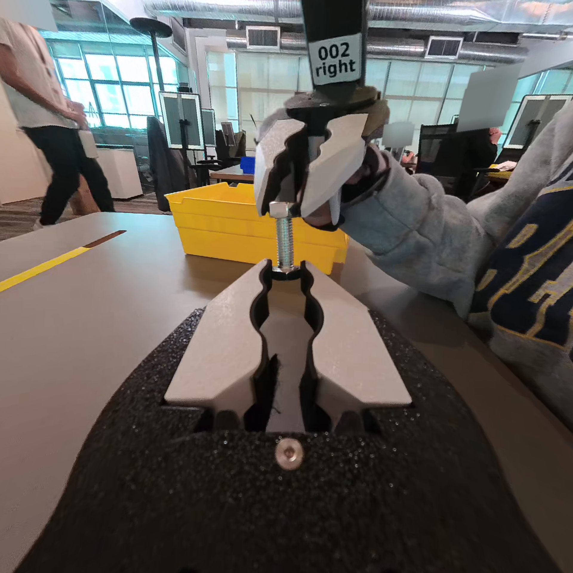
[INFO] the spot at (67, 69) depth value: 4411 mm
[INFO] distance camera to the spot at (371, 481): 46 mm
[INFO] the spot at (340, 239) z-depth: 353 mm
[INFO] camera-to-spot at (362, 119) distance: 159 mm
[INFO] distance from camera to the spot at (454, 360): 238 mm
